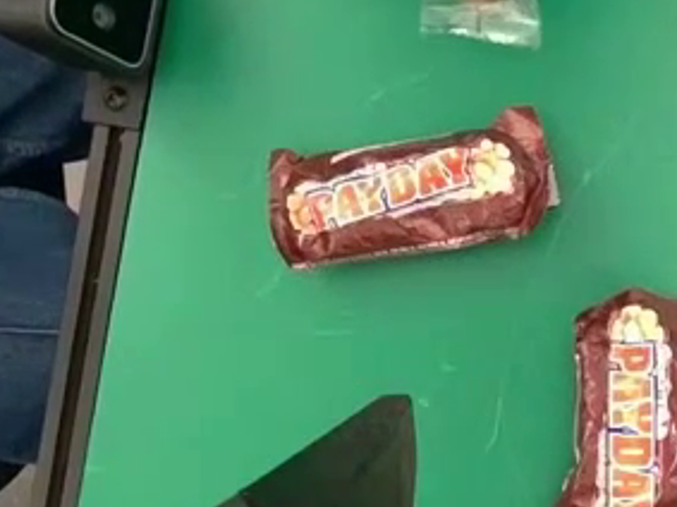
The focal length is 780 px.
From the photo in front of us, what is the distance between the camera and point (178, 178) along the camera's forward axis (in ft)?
1.006

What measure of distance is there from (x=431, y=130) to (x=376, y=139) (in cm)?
2.0

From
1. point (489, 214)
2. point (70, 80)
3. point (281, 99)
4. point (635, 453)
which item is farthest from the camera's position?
point (70, 80)

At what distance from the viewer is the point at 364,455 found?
8.3 centimetres

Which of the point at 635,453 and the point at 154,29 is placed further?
the point at 154,29

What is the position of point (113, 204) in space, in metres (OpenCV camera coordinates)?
(-0.081, -0.018, 0.315)

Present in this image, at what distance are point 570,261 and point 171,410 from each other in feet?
0.508

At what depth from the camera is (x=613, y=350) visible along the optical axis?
0.223 meters

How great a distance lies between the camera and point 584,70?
0.258 metres

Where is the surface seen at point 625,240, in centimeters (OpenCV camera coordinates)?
(9.5, -0.5, 24.7)

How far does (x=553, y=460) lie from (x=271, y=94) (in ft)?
0.541

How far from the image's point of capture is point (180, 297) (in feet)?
0.989

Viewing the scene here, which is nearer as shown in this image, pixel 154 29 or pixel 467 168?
pixel 467 168

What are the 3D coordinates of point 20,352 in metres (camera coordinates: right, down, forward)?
(-0.183, 0.060, 0.502)

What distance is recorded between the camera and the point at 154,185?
31.0 cm

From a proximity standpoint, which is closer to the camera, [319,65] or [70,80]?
[319,65]

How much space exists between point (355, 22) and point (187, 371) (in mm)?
140

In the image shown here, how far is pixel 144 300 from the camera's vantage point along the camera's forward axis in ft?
1.005

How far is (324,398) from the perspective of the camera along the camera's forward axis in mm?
279

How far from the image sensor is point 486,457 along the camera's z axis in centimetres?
25.6

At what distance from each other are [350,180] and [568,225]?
0.243 ft

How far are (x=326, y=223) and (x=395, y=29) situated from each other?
76 mm

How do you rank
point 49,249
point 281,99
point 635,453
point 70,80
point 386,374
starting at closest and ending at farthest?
point 635,453 → point 386,374 → point 281,99 → point 49,249 → point 70,80
